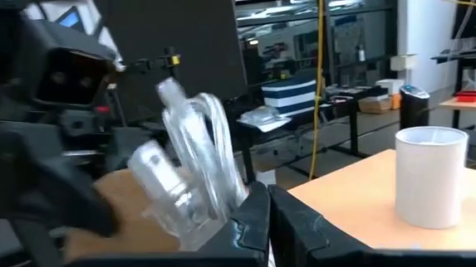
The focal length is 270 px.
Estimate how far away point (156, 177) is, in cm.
14.1
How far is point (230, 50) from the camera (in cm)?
306.6
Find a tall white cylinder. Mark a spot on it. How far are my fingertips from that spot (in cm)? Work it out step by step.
Where the fingertips would meet: at (270, 195), depth: about 10.9 cm
Tall white cylinder: at (431, 147), depth: about 64.1 cm
Forward = object depth - fingertip depth = 64.1 - 10.9 = 53.2 cm
Right of the fingertips: about 43.9 cm
Down from the fingertips: about -2.4 cm
Straight-line distance = sqrt(forward^2 + right^2 + down^2) = sqrt(53.2^2 + 43.9^2 + (-2.4)^2) = 69.0 cm
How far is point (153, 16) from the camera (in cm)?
268.5
